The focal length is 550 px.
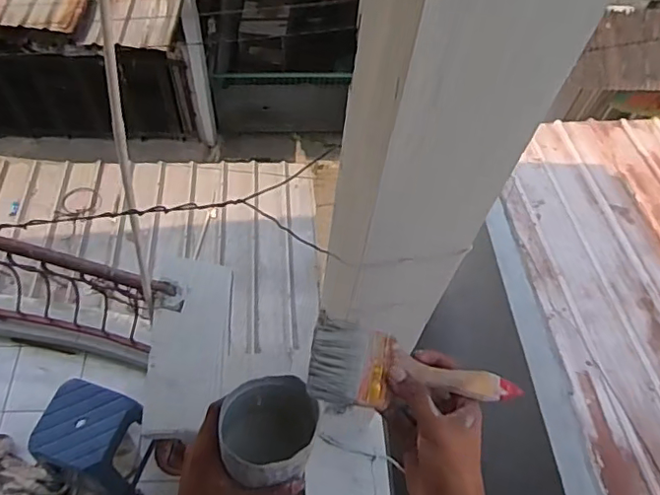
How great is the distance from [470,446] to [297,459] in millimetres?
153

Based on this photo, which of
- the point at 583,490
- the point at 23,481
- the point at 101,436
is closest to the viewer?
the point at 101,436

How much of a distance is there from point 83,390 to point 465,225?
1.84m

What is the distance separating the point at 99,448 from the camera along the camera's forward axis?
6.187 ft

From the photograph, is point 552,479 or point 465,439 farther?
point 552,479

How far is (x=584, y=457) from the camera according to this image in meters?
2.56

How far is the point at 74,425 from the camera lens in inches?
78.57

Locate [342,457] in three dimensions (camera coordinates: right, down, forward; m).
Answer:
(0.033, 0.554, 1.462)

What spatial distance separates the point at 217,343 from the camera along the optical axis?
1.73 meters

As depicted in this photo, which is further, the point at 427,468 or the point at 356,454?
the point at 356,454

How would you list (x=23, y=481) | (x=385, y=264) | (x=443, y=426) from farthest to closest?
(x=23, y=481) → (x=385, y=264) → (x=443, y=426)

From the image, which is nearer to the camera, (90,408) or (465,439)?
(465,439)

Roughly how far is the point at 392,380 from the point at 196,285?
1.35 m

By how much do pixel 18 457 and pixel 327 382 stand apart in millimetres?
2274

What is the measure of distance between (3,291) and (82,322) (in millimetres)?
418

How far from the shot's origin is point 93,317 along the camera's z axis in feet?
8.42

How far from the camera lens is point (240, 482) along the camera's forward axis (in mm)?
505

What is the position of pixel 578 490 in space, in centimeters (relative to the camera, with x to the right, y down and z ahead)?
(109.6, 107.0, 243.6)

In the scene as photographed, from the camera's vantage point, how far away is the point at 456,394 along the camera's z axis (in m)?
0.50

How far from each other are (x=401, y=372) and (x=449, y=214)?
8.18 inches

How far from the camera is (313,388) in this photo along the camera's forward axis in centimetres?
48.0

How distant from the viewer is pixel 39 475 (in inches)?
84.38

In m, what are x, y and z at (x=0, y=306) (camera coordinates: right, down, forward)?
(-1.495, 0.266, 2.508)
